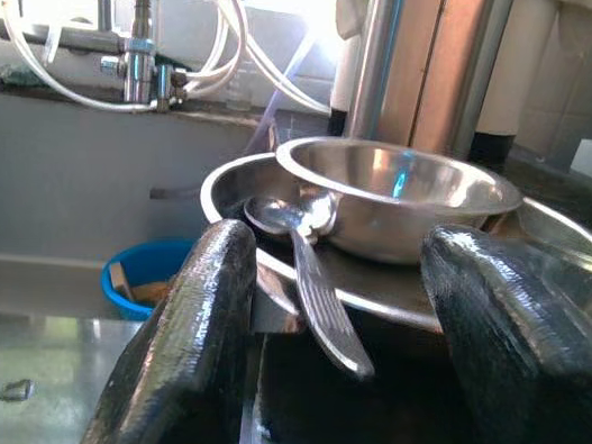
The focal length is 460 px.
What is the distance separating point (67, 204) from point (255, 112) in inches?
10.43

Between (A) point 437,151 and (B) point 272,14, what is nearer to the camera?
(A) point 437,151

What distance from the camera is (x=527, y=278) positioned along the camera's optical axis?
70mm

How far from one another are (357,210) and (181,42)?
0.45m

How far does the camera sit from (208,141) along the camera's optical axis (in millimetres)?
542

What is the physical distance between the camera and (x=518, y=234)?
232 mm

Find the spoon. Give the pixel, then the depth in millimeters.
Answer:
(307,278), 146 millimeters

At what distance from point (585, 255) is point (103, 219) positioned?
53.4 centimetres

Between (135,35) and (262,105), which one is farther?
(262,105)

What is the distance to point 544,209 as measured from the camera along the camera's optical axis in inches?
9.77

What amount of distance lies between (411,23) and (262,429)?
31.6 cm

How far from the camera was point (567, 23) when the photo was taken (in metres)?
0.45

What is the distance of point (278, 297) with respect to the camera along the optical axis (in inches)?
6.10

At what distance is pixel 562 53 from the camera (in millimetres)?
465

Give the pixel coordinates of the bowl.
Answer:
[398,193]

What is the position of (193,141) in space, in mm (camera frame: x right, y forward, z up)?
(-124, 541, 98)

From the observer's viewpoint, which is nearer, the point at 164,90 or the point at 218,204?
the point at 218,204

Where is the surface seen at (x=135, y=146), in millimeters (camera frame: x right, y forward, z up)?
(-195, 540, 92)

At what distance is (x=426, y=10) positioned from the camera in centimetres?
33.5
